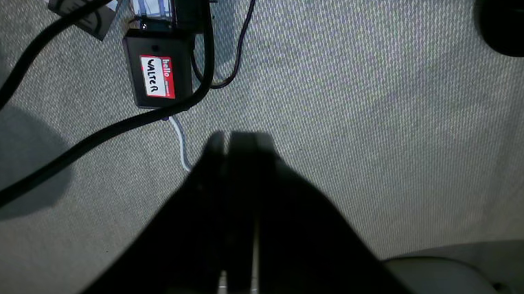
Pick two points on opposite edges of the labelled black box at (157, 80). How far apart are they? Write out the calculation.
Real size ≈ 12.4 cm
Edge pixels: (157, 32), (157, 107)
Apparent size = 107 − 32 = 75 px
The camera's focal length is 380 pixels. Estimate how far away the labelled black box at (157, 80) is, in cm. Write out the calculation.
Depth = focal length × real size ÷ apparent size = 380 × 12.4 ÷ 75 = 62.8 cm
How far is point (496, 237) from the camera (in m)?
1.13
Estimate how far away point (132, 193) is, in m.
0.98
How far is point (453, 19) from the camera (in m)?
0.64
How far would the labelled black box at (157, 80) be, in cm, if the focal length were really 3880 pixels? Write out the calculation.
Depth = focal length × real size ÷ apparent size = 3880 × 12.4 ÷ 75 = 641.5 cm
